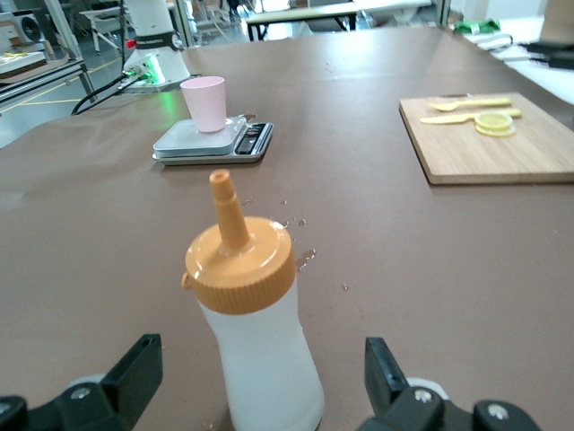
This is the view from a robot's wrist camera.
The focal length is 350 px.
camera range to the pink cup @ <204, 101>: 58.7 centimetres.
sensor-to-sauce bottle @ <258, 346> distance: 17.6 centimetres.
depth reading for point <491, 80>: 84.8 centimetres.
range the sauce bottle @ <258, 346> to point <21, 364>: 27.3 centimetres.
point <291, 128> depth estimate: 70.9 centimetres.
